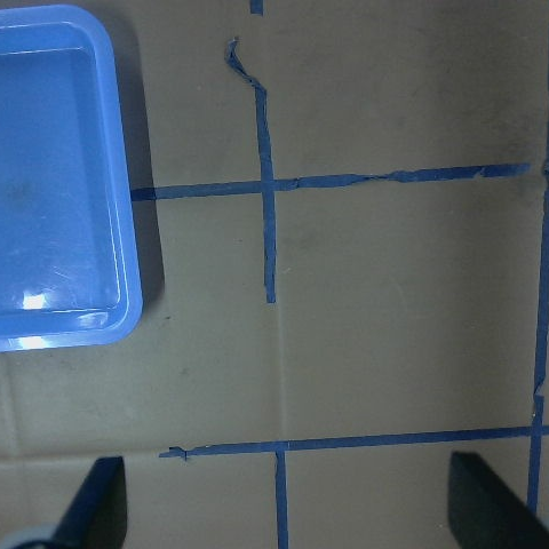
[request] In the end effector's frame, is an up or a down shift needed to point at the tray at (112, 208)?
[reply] up
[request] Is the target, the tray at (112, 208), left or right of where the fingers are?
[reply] left
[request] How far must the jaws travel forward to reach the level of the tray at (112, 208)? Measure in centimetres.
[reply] roughly 28.6 centimetres
